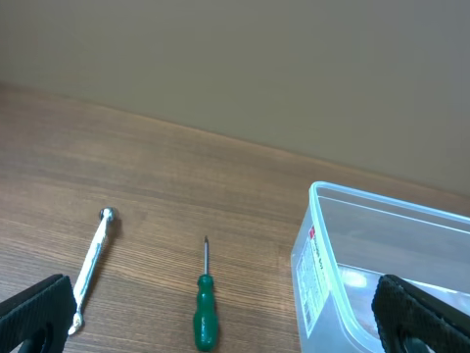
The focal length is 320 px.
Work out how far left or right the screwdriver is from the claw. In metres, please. Left 0.018 meters.
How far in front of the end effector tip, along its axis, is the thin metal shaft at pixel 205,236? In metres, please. 0.227 meters.
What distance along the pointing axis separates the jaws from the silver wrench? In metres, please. 0.212 meters.
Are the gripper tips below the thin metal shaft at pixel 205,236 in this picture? Yes.
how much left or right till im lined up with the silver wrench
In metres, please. Left 0.127 meters.
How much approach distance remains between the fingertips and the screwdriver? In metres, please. 0.113 meters.
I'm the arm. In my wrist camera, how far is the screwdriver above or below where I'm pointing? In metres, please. Down 0.147 meters.
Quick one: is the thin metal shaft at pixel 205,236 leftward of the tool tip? Yes.
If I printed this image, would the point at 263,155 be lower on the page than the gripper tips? No.
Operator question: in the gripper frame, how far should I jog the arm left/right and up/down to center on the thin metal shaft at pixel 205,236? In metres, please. Left 0.026 meters, then down 0.150 meters.
